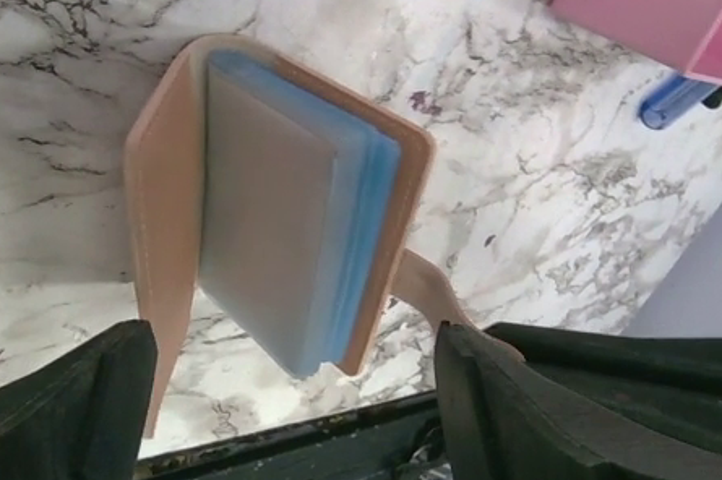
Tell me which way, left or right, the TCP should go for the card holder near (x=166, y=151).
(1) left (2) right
1
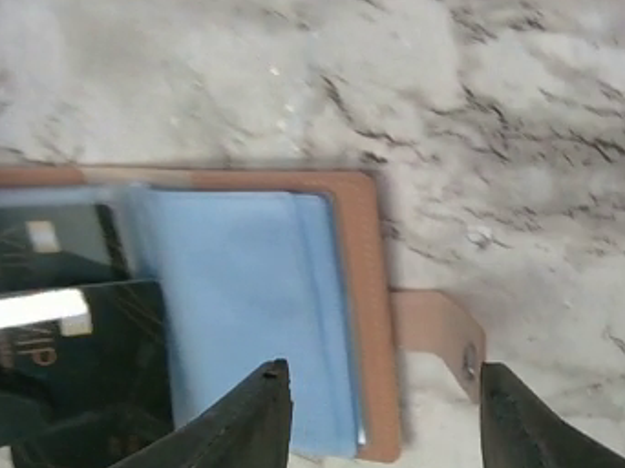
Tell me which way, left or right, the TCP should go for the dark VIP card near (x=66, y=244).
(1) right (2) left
2
